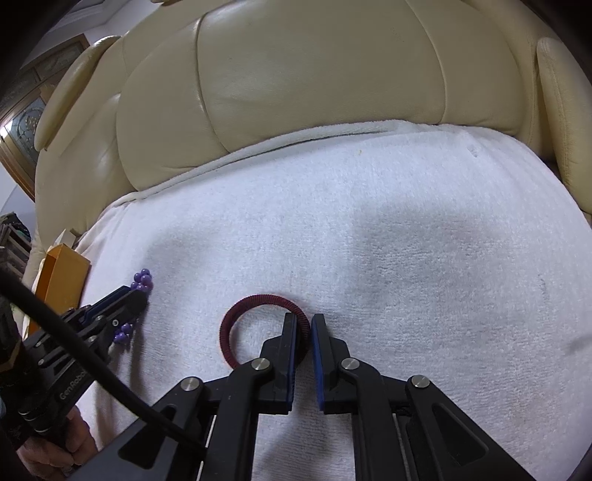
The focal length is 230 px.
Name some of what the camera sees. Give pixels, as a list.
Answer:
- dark red ring-shaped hair tie [259, 302]

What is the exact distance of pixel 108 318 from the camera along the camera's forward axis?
11.7 centimetres

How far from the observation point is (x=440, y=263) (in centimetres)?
11.5

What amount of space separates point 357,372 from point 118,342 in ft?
0.563

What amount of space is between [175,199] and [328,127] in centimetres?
19.4

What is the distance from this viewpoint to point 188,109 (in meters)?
0.206

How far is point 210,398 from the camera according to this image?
63 mm

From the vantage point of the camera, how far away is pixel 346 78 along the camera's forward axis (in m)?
0.175

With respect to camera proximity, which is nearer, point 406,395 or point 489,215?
point 406,395

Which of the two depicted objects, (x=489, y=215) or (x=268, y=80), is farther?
(x=268, y=80)

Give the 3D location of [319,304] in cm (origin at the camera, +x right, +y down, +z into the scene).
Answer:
(1.1, 2.4, 12.5)

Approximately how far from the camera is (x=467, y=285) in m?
0.103

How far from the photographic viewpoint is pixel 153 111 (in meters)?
0.218

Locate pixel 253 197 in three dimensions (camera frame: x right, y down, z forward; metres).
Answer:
(-0.040, -0.054, 0.187)

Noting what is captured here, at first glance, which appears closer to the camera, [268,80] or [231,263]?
[231,263]

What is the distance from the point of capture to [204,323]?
13.4cm

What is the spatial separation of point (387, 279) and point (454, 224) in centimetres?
6.3

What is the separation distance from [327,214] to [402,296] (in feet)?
0.247
